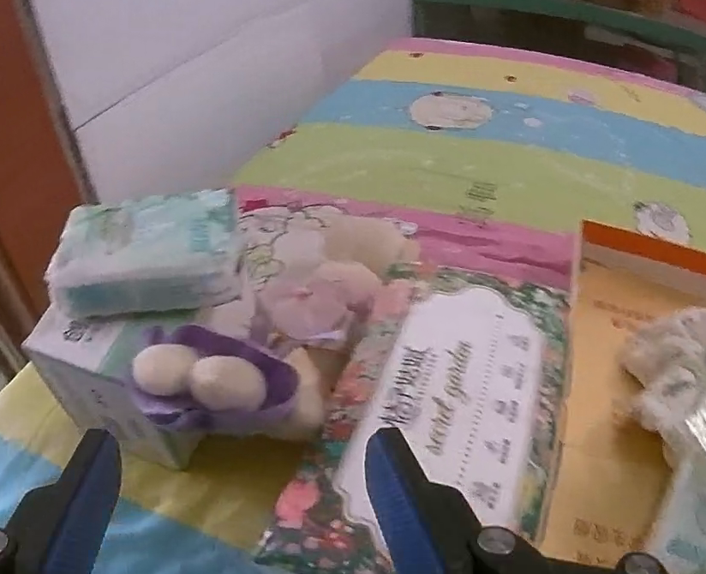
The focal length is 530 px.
Q: How far does the camera sit from the green tissue box near 99,376? Answer in a sentence.
A: I'd say 7.2 inches.
Q: Say the depth of the cream cloth near 673,369. Tell me briefly.
A: Estimated at 8.5 inches.
Q: How far away does the plush toy near 243,350 sit from the point where this was shot? Tell me briefly.
A: Estimated at 6.5 inches.
Q: am i right that the soft tissue pack near 150,253 is further from camera than the point at 245,182
(Y/N)
A: N
Q: In this image, which is closer: the point at 663,538 or the point at 655,267? Tell me briefly.
A: The point at 663,538, by the look of it.
Q: So how far is the soft tissue pack near 150,253 from the point at 361,272? Tell me briefly.
A: roughly 4.5 inches
Q: Distance, the plush toy near 243,350 to the floral tissue box near 424,395? Tell me briefly.
A: Close to 2.5 inches.
Q: Estimate how far the green tissue box near 99,376 lies from the point at 425,116 in the physical scene. Answer in a sentence.
A: It's about 16.1 inches.
